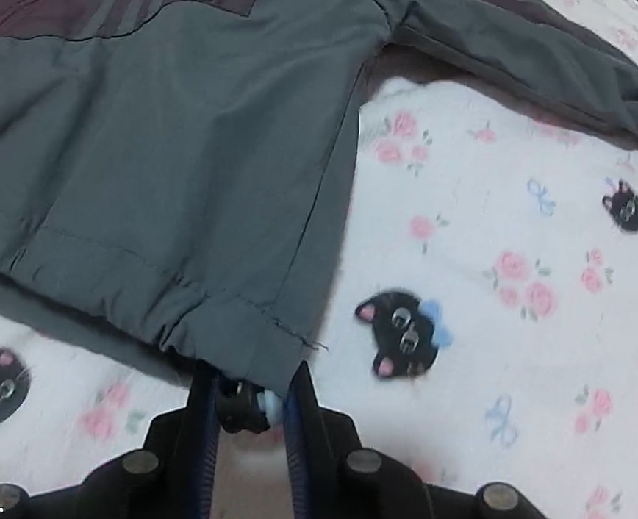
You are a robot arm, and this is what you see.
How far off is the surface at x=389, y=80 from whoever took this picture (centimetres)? 20.8 cm.
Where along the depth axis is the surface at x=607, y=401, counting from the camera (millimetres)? 154 mm.
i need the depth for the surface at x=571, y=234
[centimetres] 18.4 cm.
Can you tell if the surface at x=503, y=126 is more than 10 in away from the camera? No.
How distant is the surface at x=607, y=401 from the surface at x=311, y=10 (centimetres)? 20.8 cm.
